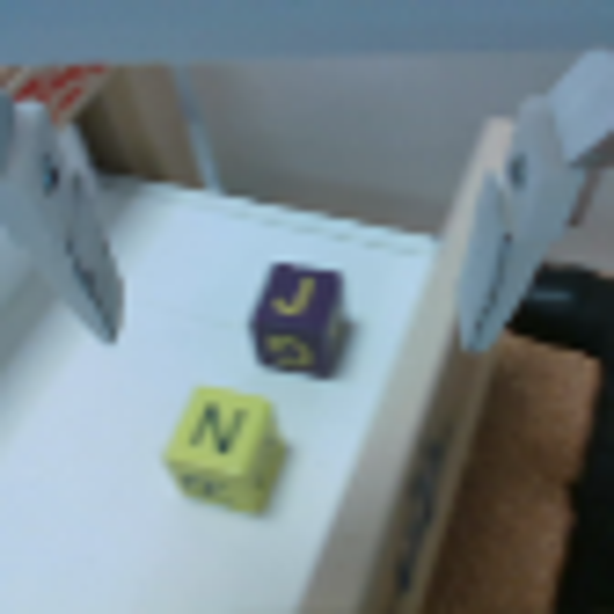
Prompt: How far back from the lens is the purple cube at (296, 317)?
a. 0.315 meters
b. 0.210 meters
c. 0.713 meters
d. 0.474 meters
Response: a.

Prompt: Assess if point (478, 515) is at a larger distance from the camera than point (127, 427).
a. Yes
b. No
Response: a.

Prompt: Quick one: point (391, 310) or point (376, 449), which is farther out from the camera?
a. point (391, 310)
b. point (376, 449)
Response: a.

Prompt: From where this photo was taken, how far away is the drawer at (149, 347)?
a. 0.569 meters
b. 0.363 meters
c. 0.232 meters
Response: b.

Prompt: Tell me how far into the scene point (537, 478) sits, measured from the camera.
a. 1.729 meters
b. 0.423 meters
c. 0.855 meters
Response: b.

